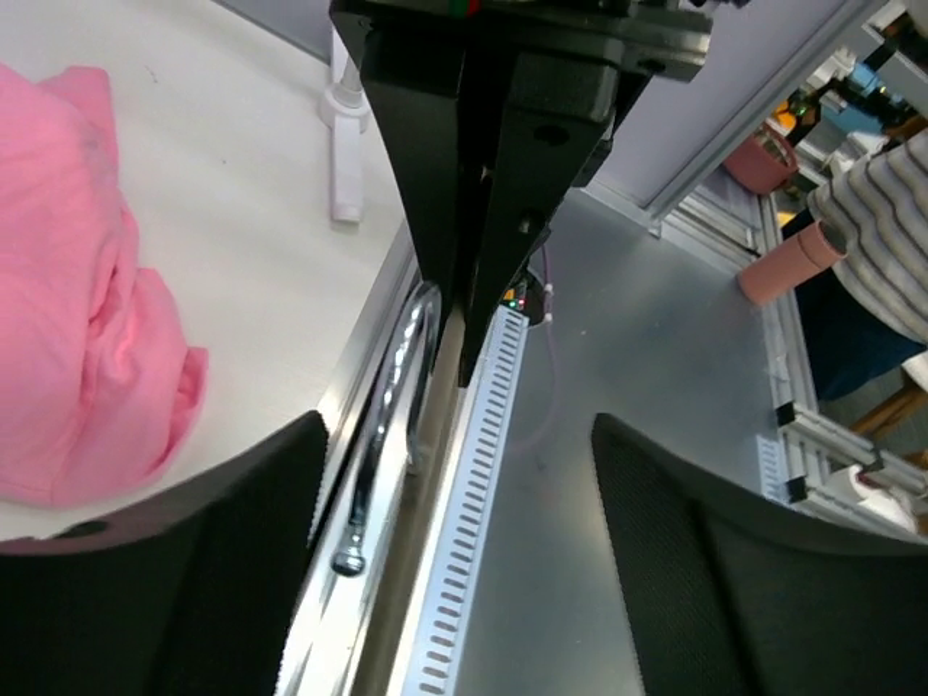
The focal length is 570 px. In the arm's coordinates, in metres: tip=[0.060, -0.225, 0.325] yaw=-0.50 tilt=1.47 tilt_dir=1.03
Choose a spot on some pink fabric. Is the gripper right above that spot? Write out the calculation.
Pink fabric: pixel (102, 376)
Spot straight below the gripper: (444, 441)
Error right in the image ≈ -0.148 m
Error up in the image ≈ 0.136 m
Image right, in the arm's axes = (cos(yaw), sin(yaw)) = (cos(-0.50), sin(-0.50)) = (0.878, -0.479)
Image up, in the arm's axes = (-sin(yaw), cos(yaw)) = (0.479, 0.878)
Move = error right × image right + error up × image up = -0.148 × (0.878, -0.479) + 0.136 × (0.479, 0.878) = (-0.065, 0.190) m
New position = tip + move = (0.060, -0.225) + (-0.065, 0.190) = (-0.005, -0.035) m
Distance to move = √((-0.065)² + 0.190²) = 0.201 m
Lined up (within 0.02 m)? 0.201 ≥ 0.02, so no
